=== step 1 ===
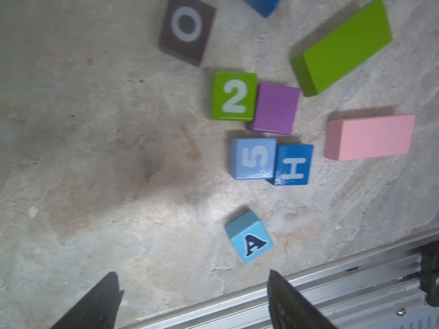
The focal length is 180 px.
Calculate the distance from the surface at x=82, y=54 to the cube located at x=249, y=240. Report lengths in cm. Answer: Roughly 17.5 cm
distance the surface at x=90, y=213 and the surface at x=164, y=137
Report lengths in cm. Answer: Roughly 8.3 cm
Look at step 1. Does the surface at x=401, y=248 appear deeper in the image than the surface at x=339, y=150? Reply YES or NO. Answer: YES
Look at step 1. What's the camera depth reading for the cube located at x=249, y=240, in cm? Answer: Roughly 15.1 cm
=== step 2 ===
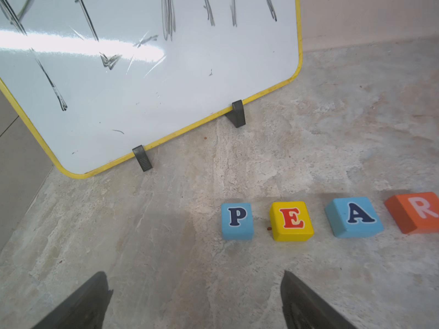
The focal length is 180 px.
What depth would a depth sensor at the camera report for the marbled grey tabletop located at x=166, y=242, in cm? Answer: Roughly 17.7 cm
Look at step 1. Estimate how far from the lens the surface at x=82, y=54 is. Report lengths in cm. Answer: Roughly 11.4 cm
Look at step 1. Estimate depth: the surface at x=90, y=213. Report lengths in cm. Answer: Roughly 13.5 cm
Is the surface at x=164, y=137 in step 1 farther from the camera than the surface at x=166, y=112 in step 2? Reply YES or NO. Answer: NO
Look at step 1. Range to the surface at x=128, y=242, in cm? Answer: Roughly 14.7 cm
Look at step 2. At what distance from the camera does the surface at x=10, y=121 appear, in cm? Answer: Roughly 23.9 cm
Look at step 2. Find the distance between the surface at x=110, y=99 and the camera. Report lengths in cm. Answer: Roughly 19.3 cm
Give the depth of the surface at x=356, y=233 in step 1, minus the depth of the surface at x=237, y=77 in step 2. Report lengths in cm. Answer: -5.2 cm
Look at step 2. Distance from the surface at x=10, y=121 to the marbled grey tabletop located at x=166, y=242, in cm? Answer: Roughly 30.1 cm
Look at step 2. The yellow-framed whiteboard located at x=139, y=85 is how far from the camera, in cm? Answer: Roughly 20.2 cm
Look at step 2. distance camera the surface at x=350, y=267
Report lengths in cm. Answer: Roughly 16.2 cm
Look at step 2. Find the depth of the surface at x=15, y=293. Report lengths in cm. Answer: Roughly 15.1 cm
